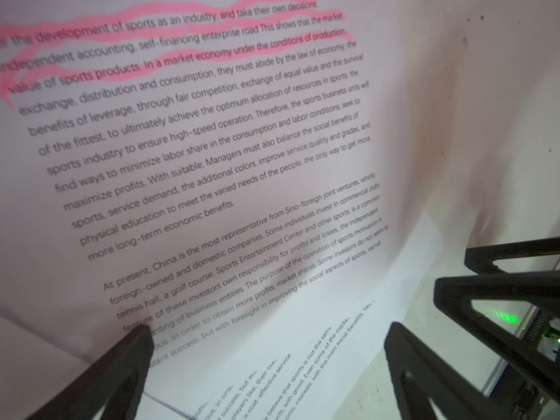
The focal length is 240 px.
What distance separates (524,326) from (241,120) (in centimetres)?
33.8

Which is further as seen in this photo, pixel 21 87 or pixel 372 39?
pixel 372 39

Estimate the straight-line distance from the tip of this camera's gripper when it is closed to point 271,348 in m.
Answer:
0.038

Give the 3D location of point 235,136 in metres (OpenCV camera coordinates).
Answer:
(-0.020, -0.031, 0.104)

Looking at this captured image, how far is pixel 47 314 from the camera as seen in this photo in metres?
0.082

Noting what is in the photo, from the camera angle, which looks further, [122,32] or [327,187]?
[327,187]

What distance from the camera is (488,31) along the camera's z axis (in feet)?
0.556

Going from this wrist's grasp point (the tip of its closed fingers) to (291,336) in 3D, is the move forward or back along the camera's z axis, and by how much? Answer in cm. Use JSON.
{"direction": "forward", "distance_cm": 3.8}

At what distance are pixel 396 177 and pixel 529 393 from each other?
0.272 metres

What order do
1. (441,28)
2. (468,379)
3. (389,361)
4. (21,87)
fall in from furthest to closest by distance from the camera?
(468,379) > (441,28) > (389,361) > (21,87)

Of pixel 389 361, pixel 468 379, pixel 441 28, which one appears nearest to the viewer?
pixel 389 361

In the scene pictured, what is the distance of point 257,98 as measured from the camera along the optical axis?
0.349 feet

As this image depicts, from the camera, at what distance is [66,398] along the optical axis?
57 millimetres

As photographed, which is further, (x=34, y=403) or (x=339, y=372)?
(x=339, y=372)

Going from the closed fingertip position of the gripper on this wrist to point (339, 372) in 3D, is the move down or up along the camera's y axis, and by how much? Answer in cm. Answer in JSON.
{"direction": "down", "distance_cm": 4.5}

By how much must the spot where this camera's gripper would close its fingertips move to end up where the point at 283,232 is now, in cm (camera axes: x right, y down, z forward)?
(0.9, -3.9, 2.7)

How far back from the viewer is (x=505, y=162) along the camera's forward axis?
7.90 inches

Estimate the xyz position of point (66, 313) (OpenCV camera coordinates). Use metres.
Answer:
(-0.082, 0.037, 0.085)

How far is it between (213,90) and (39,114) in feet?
0.200

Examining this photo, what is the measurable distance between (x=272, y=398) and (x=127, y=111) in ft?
0.494

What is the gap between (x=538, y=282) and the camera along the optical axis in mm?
114

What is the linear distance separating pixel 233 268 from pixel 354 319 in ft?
0.286

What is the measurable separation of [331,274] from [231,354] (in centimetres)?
6.7

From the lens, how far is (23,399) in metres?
0.082

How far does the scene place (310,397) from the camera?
0.144 m

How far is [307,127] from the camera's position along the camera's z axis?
0.391 ft

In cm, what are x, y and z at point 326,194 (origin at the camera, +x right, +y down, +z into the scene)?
(2.4, -0.8, 12.9)
